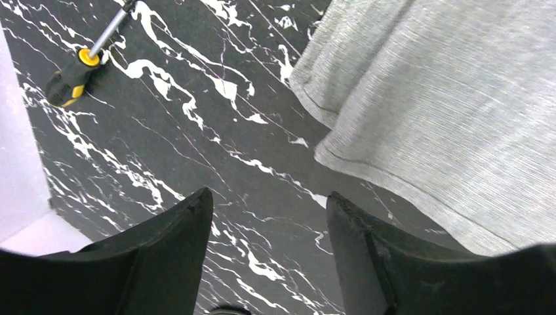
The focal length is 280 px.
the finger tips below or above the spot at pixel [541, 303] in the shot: above
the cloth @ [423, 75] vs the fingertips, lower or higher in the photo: higher
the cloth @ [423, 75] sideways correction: right 7.5 cm
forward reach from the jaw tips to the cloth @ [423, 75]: 3.5 cm
